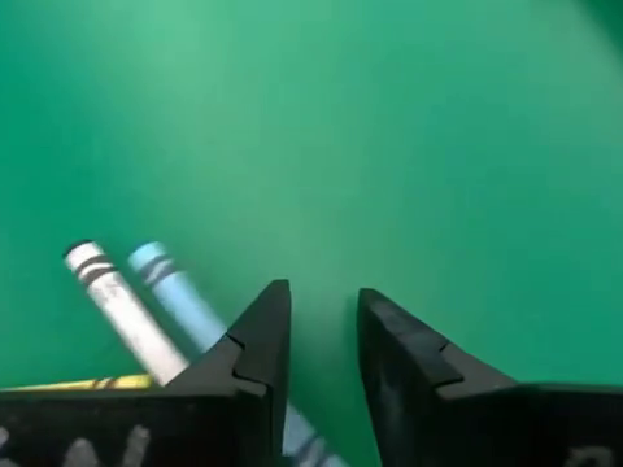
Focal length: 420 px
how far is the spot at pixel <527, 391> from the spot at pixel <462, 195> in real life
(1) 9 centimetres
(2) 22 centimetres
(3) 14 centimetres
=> 1
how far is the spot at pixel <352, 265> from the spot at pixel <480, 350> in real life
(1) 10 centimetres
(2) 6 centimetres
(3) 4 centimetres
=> 3
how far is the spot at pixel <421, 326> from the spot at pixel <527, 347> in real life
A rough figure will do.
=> 5 centimetres
